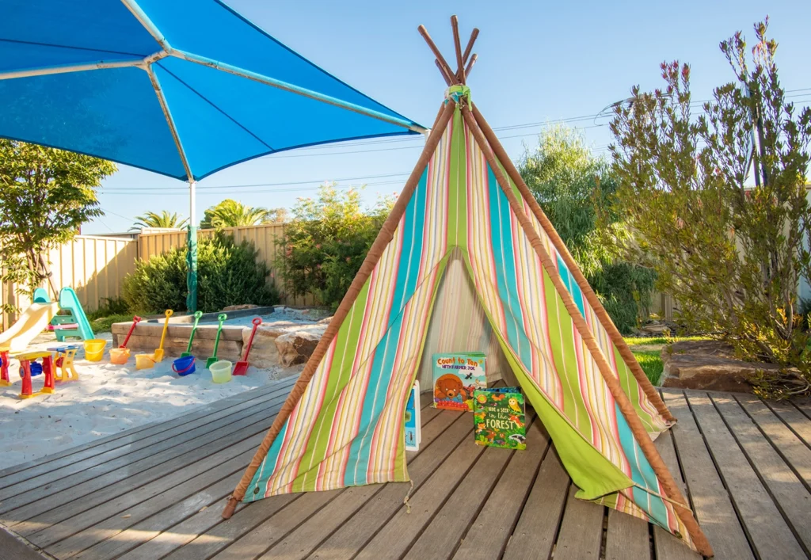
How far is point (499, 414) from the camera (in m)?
2.369
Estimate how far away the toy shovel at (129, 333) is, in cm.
513.7
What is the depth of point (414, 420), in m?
2.380
